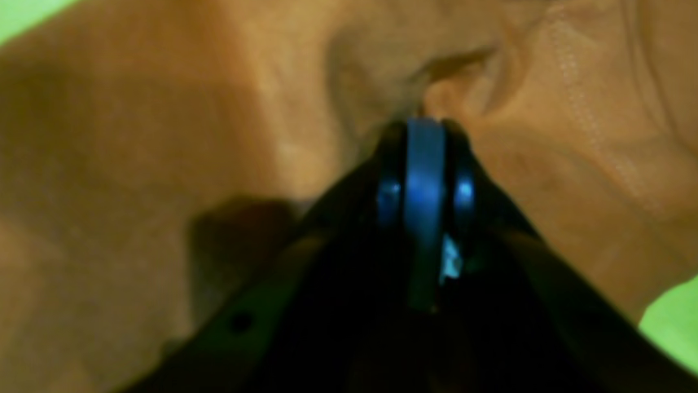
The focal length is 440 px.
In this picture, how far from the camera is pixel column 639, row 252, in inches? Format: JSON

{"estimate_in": 4.8}

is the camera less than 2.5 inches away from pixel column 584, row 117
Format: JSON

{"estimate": false}

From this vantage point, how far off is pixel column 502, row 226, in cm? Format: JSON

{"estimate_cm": 8.4}

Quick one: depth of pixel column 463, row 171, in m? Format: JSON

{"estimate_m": 0.095}

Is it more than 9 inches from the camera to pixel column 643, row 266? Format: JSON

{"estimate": false}

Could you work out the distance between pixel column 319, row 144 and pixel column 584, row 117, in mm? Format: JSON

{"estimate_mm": 82}

